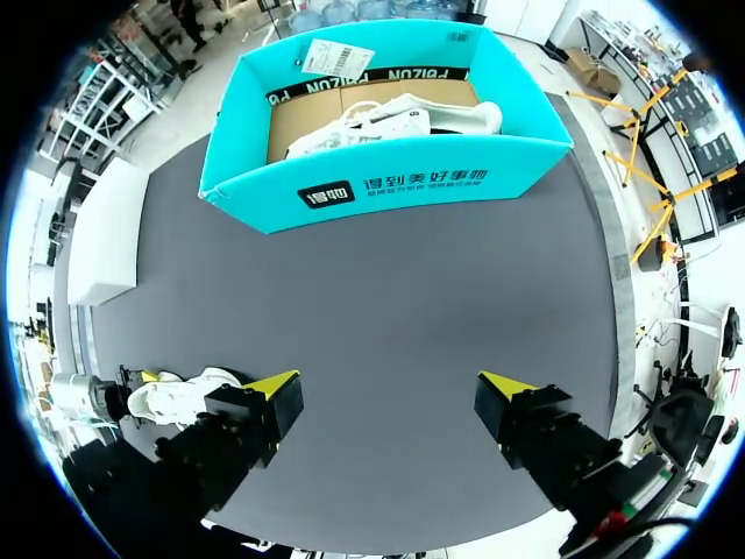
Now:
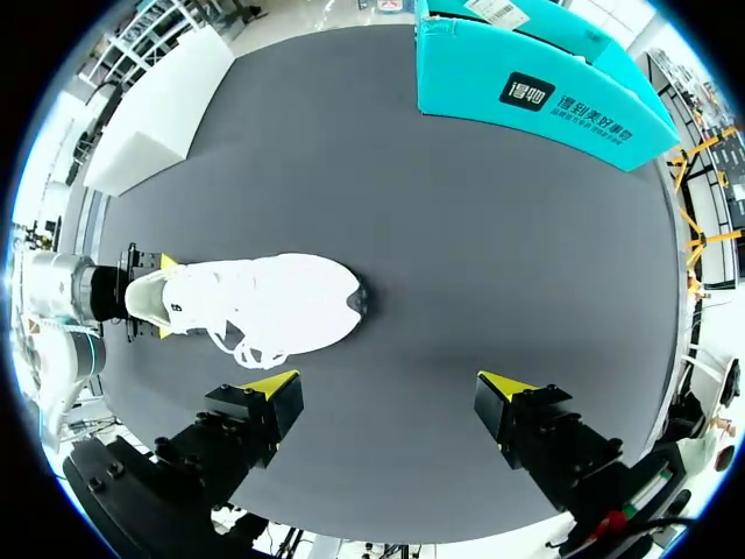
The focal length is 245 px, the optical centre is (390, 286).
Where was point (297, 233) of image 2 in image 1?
[212, 349]
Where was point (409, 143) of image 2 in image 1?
[260, 268]
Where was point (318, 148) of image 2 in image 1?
[208, 282]
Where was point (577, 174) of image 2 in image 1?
[428, 238]
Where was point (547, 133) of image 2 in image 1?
[384, 207]
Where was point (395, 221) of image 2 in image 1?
[261, 338]
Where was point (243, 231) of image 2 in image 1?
[184, 347]
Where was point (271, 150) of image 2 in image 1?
[184, 284]
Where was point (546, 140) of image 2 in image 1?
[388, 213]
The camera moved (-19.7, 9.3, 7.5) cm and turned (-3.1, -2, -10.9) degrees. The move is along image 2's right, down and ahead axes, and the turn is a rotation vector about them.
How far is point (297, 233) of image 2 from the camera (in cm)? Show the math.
In image 1: (212, 349)
Lens distortion: too large to triangulate
Depth by eye ~ 26.6 cm
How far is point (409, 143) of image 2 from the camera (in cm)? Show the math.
In image 1: (260, 268)
Lens distortion: too large to triangulate
Depth by eye ~ 26.2 cm
